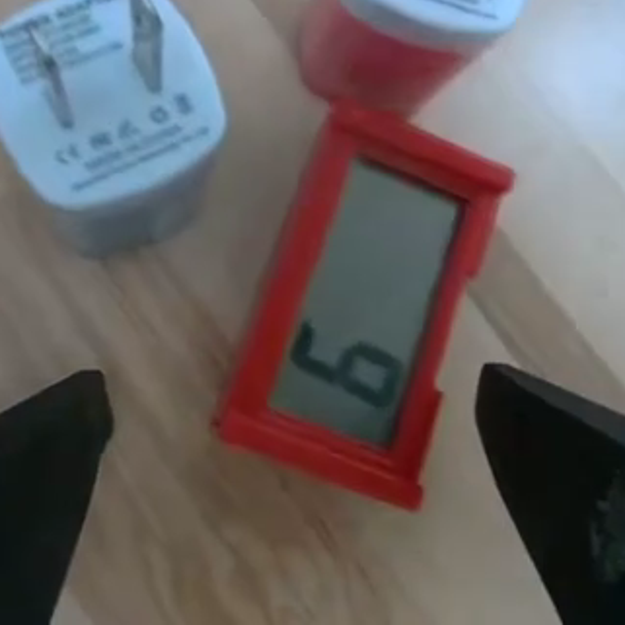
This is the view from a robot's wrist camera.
In the plane normal to the approach direction, the tool must move to align with the white adapter at (104, 98) by 3 centimetres left and 5 centimetres up.
From the fingertips, the distance to the grey display at (345, 368) comes to 1 centimetre.
